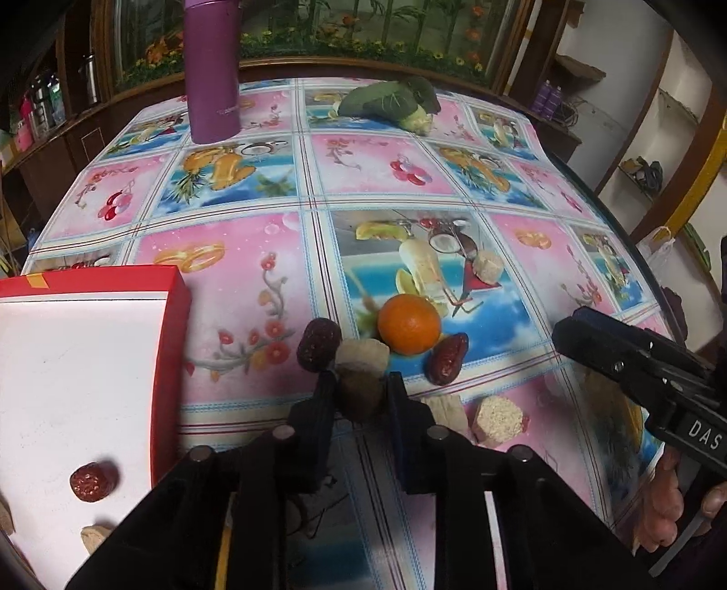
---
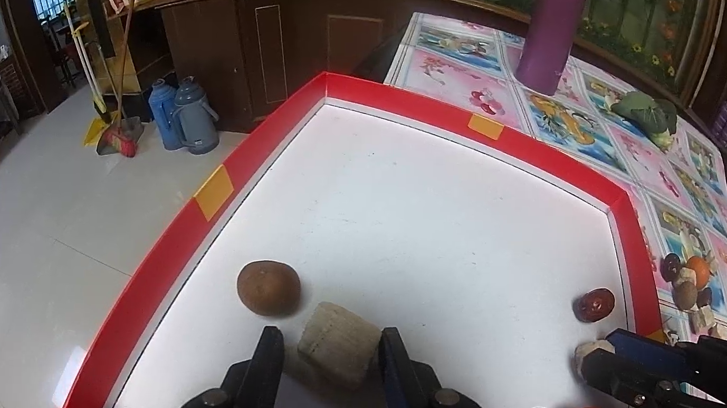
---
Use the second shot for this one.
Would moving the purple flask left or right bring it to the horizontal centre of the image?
left
